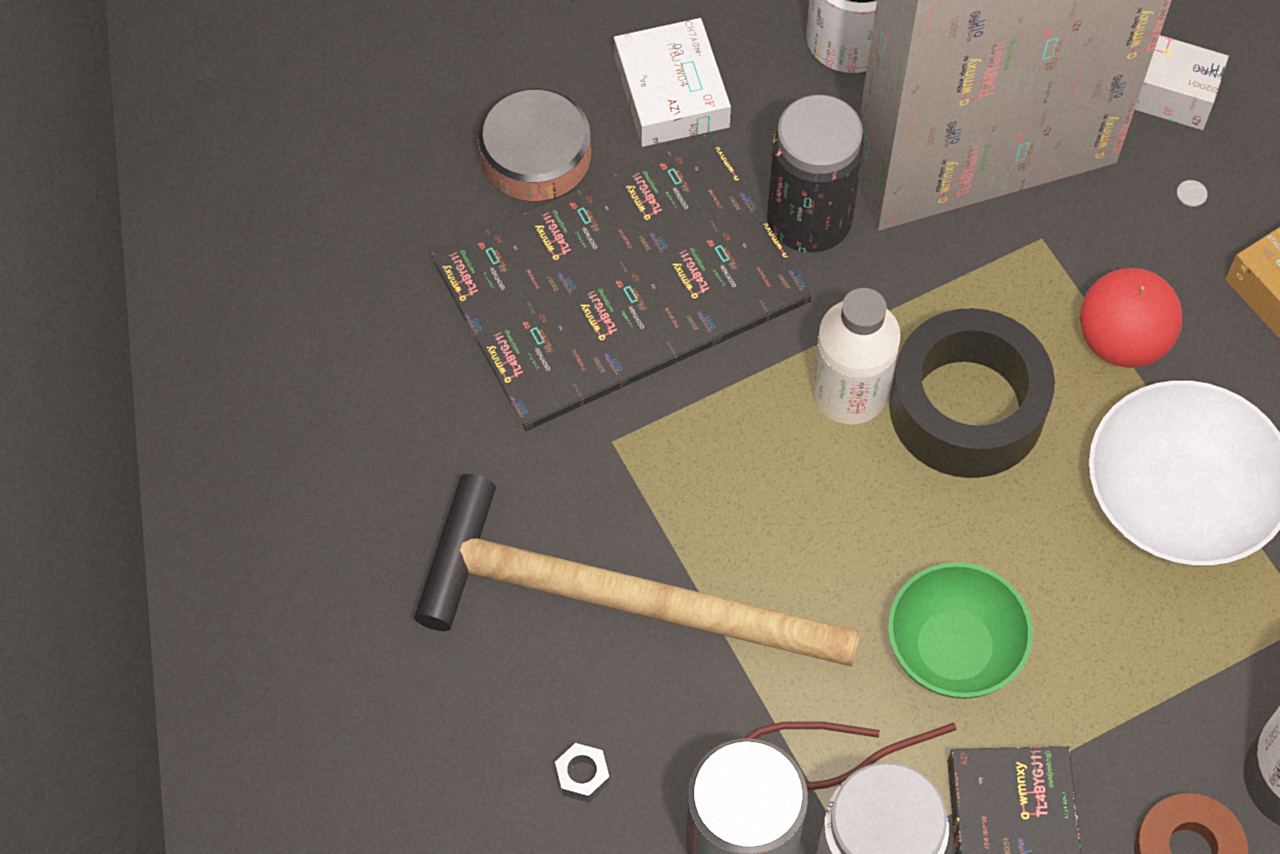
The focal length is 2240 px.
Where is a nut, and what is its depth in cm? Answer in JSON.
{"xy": [582, 757], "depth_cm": 150.3}
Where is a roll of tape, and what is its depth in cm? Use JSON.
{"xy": [987, 349], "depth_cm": 162.5}
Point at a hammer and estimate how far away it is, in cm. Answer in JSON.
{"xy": [603, 588], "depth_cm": 154.3}
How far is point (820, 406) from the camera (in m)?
1.625
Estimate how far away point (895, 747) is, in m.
1.511
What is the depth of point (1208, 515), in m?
1.588
